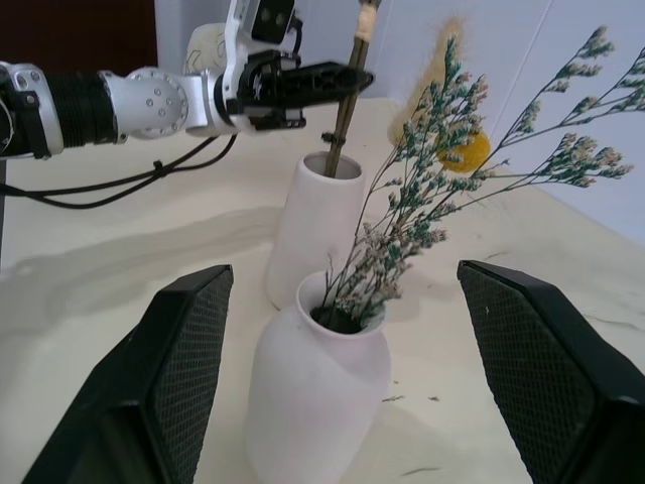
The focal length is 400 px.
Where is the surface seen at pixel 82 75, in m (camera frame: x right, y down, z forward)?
(-0.178, -0.126, 0.301)

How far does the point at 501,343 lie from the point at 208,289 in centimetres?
6.2

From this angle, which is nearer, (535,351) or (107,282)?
(535,351)

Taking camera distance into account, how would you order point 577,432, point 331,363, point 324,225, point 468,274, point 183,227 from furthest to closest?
point 183,227 → point 324,225 → point 331,363 → point 468,274 → point 577,432

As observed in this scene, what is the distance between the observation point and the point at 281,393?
0.214m

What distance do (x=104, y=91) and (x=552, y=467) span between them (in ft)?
1.136

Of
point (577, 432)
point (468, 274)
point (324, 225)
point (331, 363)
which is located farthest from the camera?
point (324, 225)

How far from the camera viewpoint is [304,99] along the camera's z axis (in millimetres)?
309

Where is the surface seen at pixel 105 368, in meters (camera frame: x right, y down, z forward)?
(-0.033, 0.020, 0.061)

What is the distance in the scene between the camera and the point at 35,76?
0.278m

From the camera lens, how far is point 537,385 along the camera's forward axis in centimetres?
6.9

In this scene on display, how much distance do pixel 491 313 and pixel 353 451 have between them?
17.8 centimetres

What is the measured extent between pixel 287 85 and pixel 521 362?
28.4 cm

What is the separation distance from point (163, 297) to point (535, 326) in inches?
2.70

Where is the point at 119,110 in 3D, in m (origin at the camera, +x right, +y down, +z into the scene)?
(-0.154, -0.102, 0.310)

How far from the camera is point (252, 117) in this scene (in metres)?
0.334

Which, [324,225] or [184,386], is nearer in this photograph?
[184,386]

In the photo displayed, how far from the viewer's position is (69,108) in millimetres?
289

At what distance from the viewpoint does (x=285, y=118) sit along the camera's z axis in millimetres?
335

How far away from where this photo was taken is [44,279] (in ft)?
1.183

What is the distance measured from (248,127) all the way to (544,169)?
9.74 inches

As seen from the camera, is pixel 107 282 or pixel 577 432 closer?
pixel 577 432

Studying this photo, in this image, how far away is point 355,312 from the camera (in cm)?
21.2
